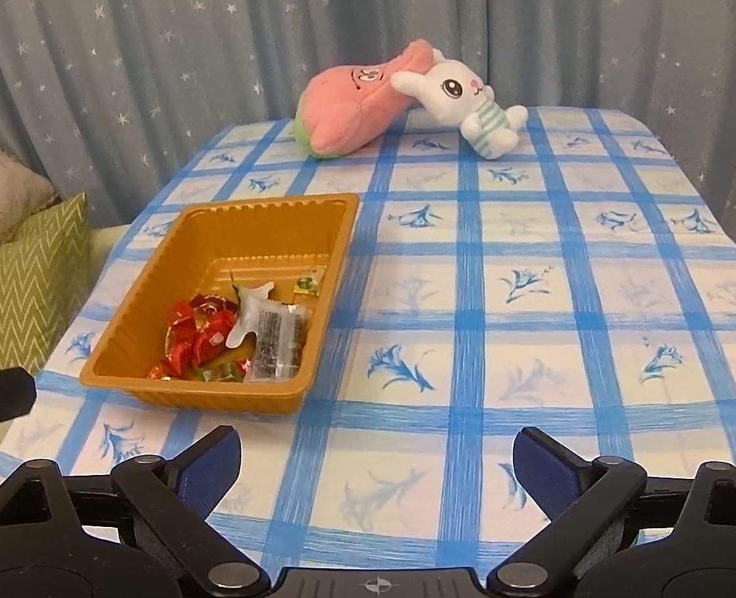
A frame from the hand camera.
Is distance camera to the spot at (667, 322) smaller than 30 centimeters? no
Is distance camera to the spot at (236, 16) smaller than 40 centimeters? no
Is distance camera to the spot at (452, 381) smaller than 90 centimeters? yes
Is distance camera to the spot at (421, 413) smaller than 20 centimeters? no
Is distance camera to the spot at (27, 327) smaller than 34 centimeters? no
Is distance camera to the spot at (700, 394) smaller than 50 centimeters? yes
